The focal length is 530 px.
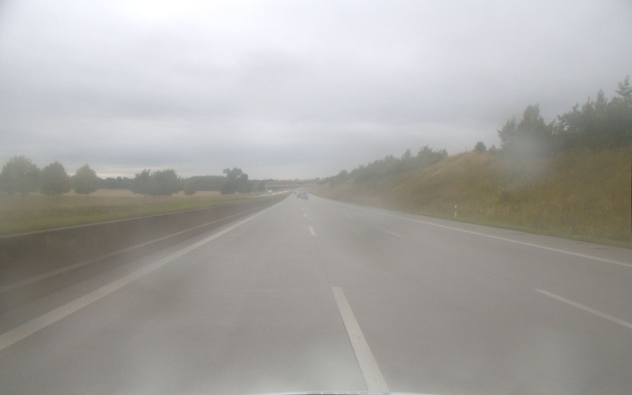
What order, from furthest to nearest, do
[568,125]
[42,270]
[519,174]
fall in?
1. [568,125]
2. [519,174]
3. [42,270]

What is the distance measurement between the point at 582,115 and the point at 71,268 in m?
51.9

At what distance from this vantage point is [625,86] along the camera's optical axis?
4897 centimetres

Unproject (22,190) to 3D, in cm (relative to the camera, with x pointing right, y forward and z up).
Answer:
(-4013, 7141, 50)

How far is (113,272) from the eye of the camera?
1026 cm

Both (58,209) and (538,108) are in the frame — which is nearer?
(58,209)

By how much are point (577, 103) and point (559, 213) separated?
29278 millimetres

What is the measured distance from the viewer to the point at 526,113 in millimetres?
65770

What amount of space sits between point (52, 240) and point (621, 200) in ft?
88.2

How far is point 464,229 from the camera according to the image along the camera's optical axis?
25489 mm

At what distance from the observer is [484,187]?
5145 centimetres

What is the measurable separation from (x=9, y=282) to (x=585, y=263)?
12.0m

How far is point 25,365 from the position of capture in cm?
484

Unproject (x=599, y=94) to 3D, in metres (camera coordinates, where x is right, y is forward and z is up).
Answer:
(26.58, 50.80, 9.11)

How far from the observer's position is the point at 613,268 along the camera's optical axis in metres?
11.9

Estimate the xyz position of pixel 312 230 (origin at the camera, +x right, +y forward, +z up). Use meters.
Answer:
(-0.38, 23.67, -1.53)

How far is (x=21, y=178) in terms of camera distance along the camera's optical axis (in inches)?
2769

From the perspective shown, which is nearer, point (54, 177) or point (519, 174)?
point (519, 174)

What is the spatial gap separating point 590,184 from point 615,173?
7.22 feet

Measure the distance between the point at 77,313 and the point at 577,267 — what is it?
10.2m

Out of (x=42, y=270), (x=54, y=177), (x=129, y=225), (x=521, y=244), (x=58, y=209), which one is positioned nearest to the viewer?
(x=42, y=270)

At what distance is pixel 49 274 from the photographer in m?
8.11

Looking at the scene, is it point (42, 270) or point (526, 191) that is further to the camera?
point (526, 191)
